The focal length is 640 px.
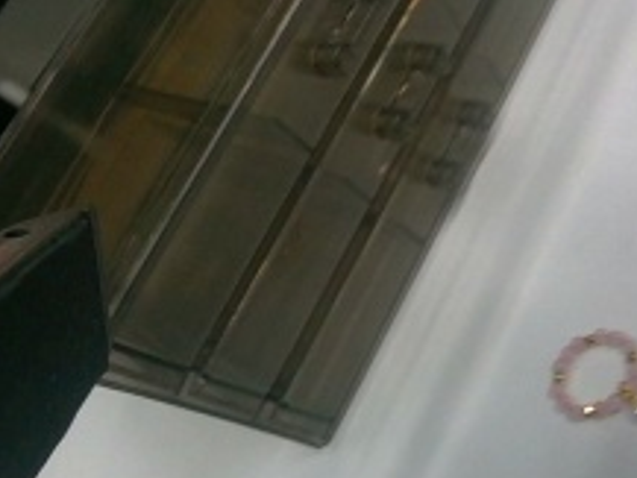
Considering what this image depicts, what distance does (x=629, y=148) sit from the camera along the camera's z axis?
0.684 feet

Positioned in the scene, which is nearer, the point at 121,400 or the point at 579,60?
the point at 579,60

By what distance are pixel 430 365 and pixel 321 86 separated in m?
0.10

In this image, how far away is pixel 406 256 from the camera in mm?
233

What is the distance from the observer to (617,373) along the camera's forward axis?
7.22 inches

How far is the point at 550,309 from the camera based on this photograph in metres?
0.20

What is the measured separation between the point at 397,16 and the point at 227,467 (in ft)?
0.59

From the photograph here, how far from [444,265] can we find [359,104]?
0.07 metres

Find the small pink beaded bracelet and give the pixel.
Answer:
[603, 376]

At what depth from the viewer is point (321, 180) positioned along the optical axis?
0.646 feet

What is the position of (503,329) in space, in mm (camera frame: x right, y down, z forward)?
(62, 30, 210)

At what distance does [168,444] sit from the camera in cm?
28.0

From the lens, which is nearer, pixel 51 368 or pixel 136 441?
pixel 51 368

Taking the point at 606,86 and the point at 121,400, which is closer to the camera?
the point at 606,86

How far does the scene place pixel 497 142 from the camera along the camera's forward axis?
24.1cm

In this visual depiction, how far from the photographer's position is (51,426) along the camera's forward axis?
0.263 feet

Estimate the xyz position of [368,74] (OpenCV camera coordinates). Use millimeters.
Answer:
(16, -52, 197)

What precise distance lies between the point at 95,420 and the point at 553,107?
0.25m
